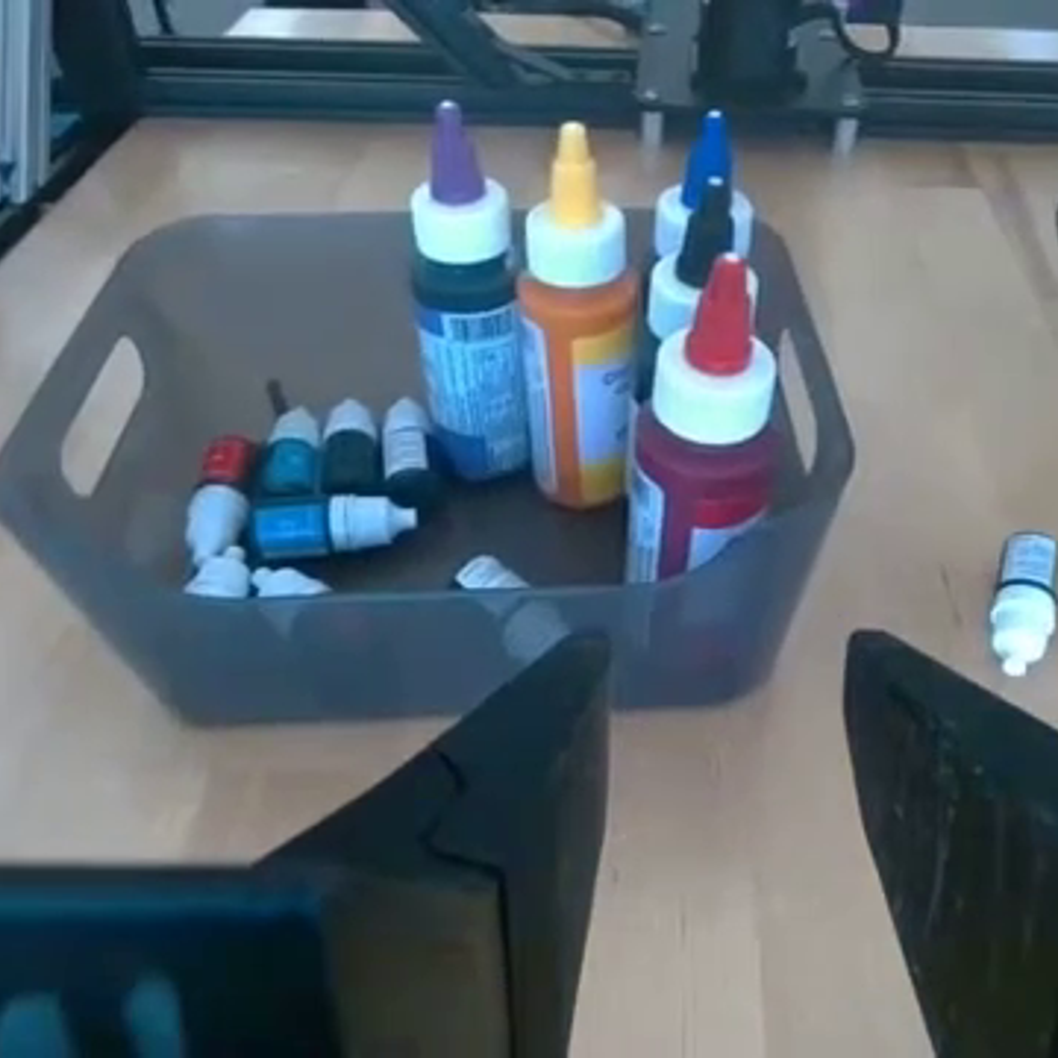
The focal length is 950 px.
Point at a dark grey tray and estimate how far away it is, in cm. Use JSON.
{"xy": [248, 298], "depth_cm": 29.7}
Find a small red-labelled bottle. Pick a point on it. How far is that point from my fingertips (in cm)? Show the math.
Where the fingertips would meet: at (739, 689), depth ≈ 10.9 cm
Small red-labelled bottle: at (703, 430), depth ≈ 20.9 cm
Ahead = object depth - fingertip depth = 20.9 - 10.9 = 10.0 cm
Right of the fingertips ≈ 0.2 cm
Down from the fingertips ≈ -4.0 cm
Straight-line distance = sqrt(ahead^2 + right^2 + down^2) = sqrt(10.0^2 + 0.2^2 + (-4.0)^2) = 10.8 cm
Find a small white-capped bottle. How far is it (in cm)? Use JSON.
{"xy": [1024, 612], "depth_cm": 26.9}
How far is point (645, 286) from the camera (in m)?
0.27
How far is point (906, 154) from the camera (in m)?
0.52
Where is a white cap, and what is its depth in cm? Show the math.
Position in the image: (462, 233)
Edge pixels: (413, 225), (510, 220)
Apparent span = sqrt((510 - 413)^2 + (225 - 220)^2) = 97 px
Real span ≈ 2.7 cm
Distance = focal length * real span / apparent span = 950 * 2.7 / 97 = 26.4 cm
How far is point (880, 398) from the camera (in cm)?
36.1
